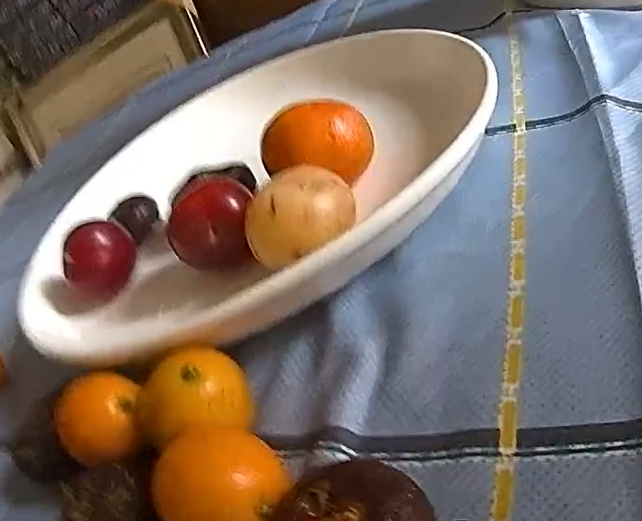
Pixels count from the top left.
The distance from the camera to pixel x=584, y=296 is 160 mm.
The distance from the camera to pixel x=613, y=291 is 156 mm.
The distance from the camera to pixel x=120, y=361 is 183 mm.
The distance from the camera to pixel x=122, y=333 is 242 mm.
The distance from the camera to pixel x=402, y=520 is 112 mm.
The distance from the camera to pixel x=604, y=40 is 284 mm.
